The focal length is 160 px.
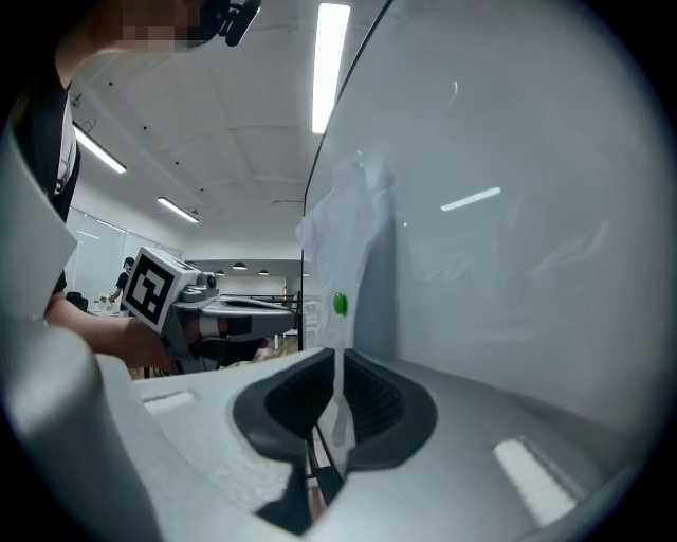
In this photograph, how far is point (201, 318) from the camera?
0.14 meters

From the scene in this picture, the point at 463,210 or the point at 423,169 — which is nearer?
the point at 463,210

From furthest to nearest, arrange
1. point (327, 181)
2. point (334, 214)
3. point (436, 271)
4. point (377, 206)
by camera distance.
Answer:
1. point (327, 181)
2. point (334, 214)
3. point (377, 206)
4. point (436, 271)

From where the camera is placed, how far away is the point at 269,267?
545.1cm

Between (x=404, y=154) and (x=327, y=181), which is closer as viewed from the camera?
(x=404, y=154)

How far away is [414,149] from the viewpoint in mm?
98

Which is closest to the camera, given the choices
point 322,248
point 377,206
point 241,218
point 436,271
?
point 436,271

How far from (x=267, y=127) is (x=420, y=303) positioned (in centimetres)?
332.3

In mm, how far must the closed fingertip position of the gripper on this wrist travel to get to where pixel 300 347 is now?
660

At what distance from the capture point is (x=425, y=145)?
0.286ft

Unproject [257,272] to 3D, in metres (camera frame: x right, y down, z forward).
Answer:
(-3.094, 0.117, 5.648)

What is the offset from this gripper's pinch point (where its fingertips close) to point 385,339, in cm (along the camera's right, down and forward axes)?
(4.7, 0.7, 2.3)

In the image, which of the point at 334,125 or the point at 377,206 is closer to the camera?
the point at 377,206

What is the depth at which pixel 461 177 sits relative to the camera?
6.7 centimetres

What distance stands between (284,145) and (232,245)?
3.43 metres

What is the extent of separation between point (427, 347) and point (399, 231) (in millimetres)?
89

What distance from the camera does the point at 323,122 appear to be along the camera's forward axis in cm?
127.5

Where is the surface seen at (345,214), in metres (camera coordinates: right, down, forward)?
(0.007, -0.068, 0.192)

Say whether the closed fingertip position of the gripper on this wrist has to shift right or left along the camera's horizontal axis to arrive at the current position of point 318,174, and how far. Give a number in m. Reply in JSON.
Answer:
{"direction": "left", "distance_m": 0.059}

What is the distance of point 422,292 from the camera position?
95 mm

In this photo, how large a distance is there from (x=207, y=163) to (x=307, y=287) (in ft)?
13.17

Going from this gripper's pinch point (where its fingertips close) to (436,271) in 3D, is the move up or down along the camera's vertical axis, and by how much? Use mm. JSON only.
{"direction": "up", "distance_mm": 52}

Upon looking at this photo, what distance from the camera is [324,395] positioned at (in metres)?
0.09

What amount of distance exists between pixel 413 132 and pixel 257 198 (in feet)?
15.94

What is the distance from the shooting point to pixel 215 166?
2.58 m

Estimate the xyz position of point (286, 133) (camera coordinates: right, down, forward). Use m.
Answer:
(-0.921, -2.342, 2.194)

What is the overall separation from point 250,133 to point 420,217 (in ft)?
11.34
